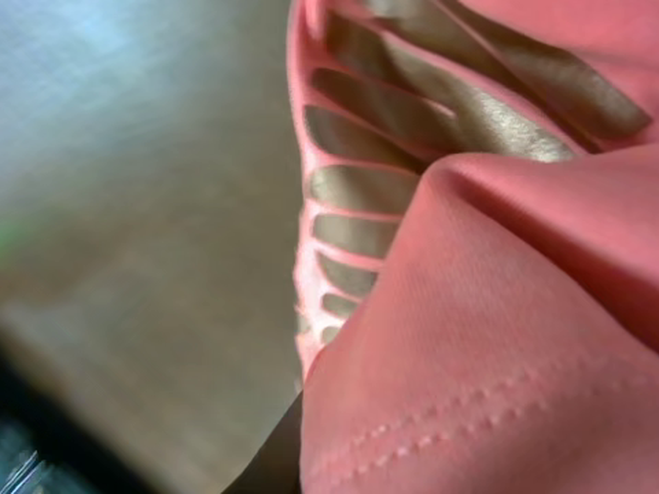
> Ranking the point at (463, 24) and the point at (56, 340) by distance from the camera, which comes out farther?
Farther: the point at (56, 340)
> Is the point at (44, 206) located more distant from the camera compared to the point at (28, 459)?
No
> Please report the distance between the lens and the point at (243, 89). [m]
Looks like 0.127m.
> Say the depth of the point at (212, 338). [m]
It's about 0.181m away.
